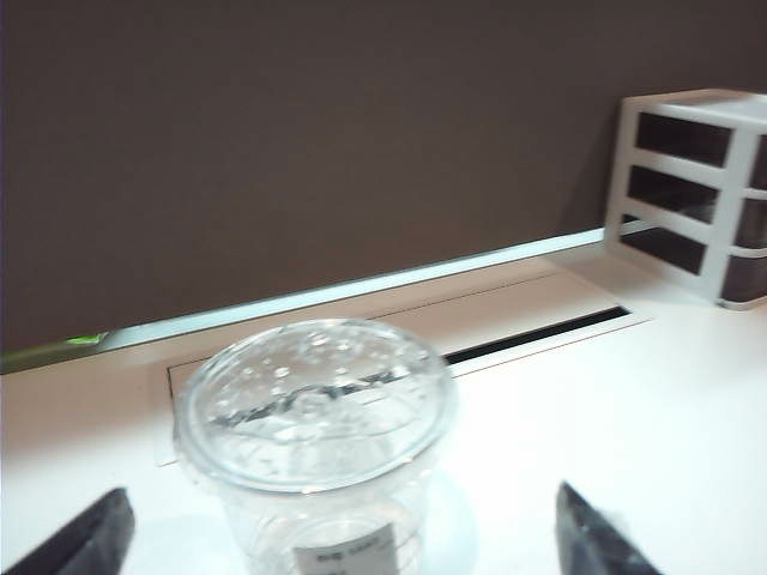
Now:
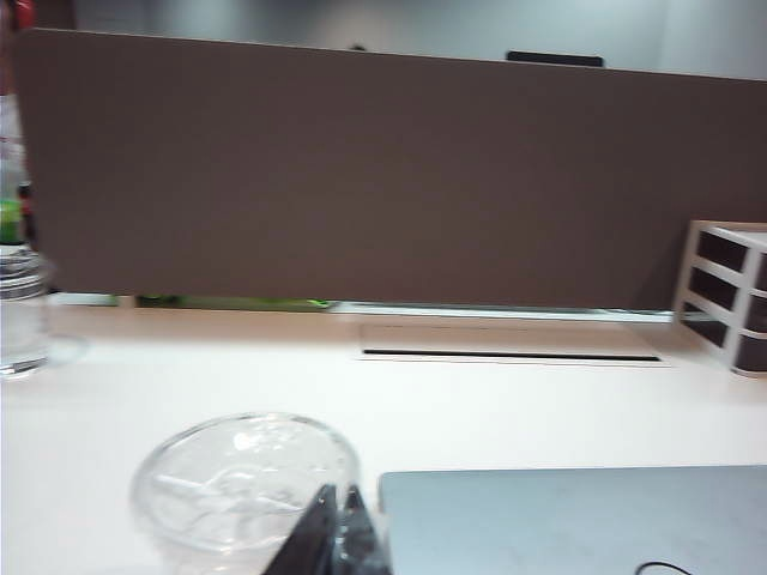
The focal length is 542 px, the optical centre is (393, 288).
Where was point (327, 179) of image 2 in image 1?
[16, 110]
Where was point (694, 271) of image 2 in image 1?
[635, 170]
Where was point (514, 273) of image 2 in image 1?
[401, 221]
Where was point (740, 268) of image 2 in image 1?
[720, 162]
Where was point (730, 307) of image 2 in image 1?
[707, 218]
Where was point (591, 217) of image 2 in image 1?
[498, 114]
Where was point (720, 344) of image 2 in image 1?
[695, 270]
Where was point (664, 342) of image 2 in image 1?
[612, 276]
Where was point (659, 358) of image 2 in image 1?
[624, 308]
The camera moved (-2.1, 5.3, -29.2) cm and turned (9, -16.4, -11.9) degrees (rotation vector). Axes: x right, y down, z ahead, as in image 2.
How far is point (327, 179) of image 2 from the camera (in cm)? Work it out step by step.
Match in image 1: (16, 110)
Lens distortion: small
With the camera's turn undone = (16, 110) rotated by (-9, 16.4, 11.9) degrees = (250, 170)
Parallax in x = 250 - 327 = -77 px
Pixels from centre = 250 - 393 = -143 px
Depth = (focal length * move right - pixels from centre * move ahead) / parallax = (542 * (-2.1) - (-143) * (-29.2)) / (-77) = (-1138.2 - 4175.6) / (-77) = -5313.8 / (-77) = 69.0 cm
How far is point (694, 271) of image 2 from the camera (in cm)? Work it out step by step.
Match in image 1: (635, 170)
Lens distortion: small
With the camera's turn undone = (635, 170) rotated by (-9, 16.4, 11.9) degrees = (863, 322)
Parallax in x = 863 - 694 = 169 px
Pixels from centre = 863 - 393 = 470 px
Depth = (focal length * move right - pixels from centre * move ahead) / parallax = (542 * (-2.1) - 470 * (-29.2)) / 169 = (-1138.2 - (-13724)) / 169 = 12585.8 / 169 = 74.5 cm
